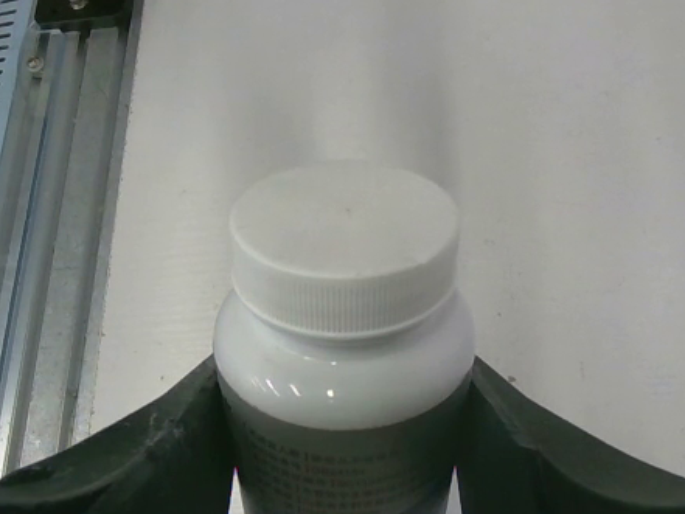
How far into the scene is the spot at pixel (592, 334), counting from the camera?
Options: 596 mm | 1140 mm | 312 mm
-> 312 mm
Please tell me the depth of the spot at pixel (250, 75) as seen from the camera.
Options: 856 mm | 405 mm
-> 405 mm
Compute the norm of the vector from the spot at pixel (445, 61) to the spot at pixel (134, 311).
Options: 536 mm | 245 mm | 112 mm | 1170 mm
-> 245 mm
